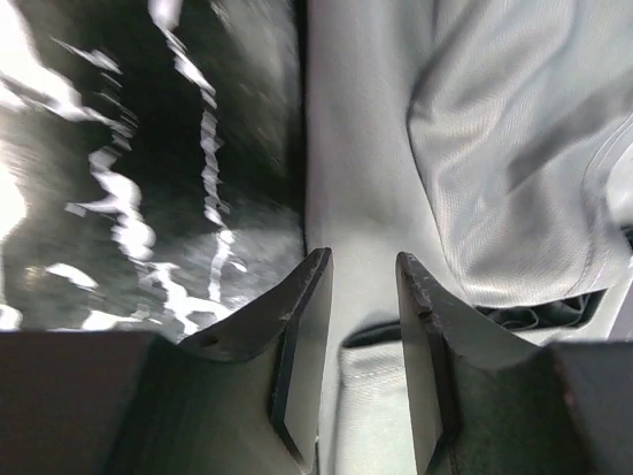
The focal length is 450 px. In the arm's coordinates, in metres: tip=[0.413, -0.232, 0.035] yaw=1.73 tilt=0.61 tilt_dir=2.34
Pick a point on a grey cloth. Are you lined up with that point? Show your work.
Grey cloth: at (501, 69)
Spot straight below the gripper: (342, 237)
Gap right in the image: about 0.056 m
Gap up in the image: about 0.056 m
Image right, in the arm's axes = (cos(yaw), sin(yaw)) = (cos(1.73), sin(1.73)) = (-0.159, 0.987)
Image up, in the arm's axes = (-sin(yaw), cos(yaw)) = (-0.987, -0.159)
Move = gap right * image right + gap up * image up = 0.056 * (-0.159, 0.987) + 0.056 * (-0.987, -0.159) = (-0.064, 0.046) m
Target = tip + move = (0.413, -0.232) + (-0.064, 0.046) = (0.349, -0.186) m
Distance to move = sqrt((-0.064)^2 + 0.046^2) = 0.079 m
Lined up (within 0.02 m)? 0.079 >= 0.02, so no
